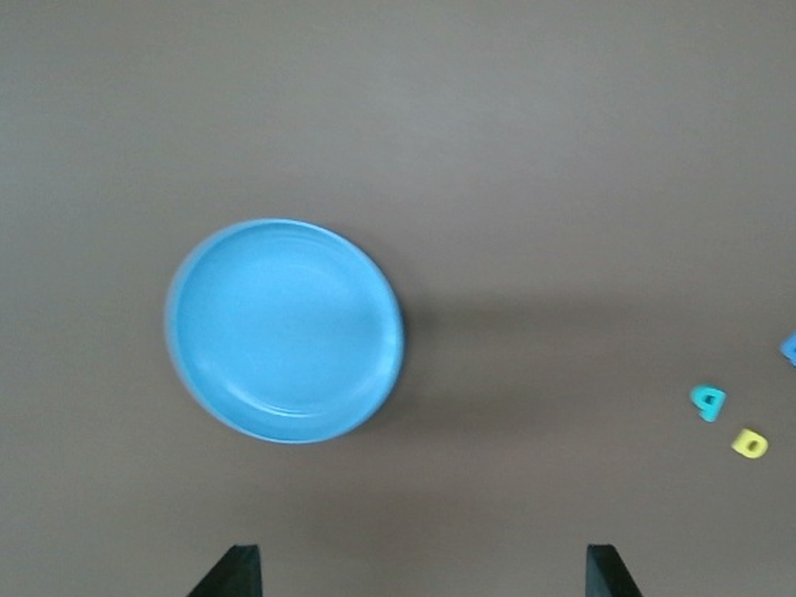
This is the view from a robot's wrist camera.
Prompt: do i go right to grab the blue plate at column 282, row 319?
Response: No

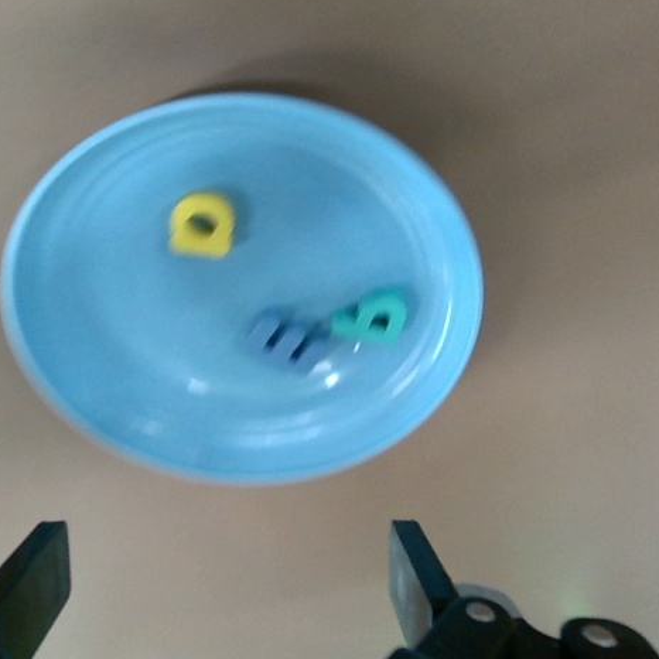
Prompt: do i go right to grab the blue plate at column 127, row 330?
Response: No

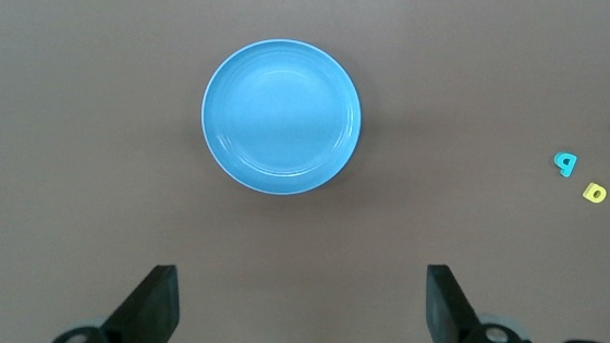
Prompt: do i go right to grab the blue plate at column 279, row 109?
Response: No

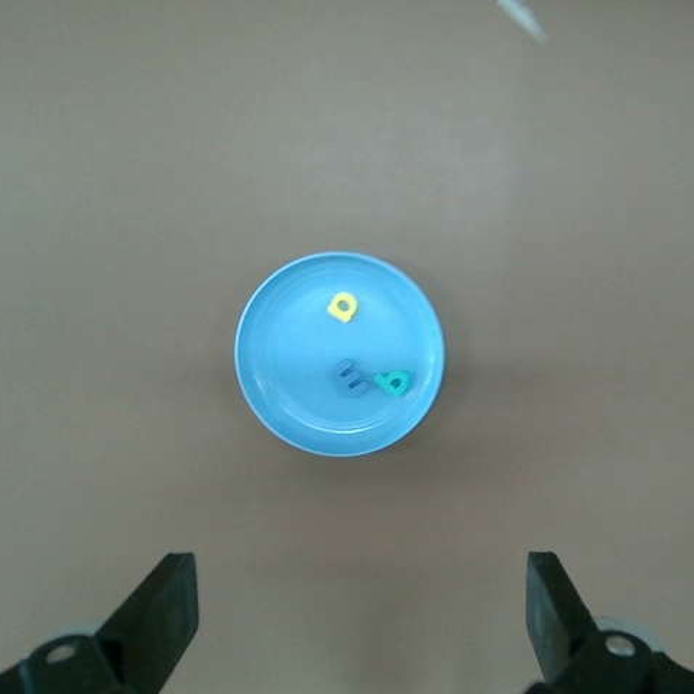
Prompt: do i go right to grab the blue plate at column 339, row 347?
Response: No

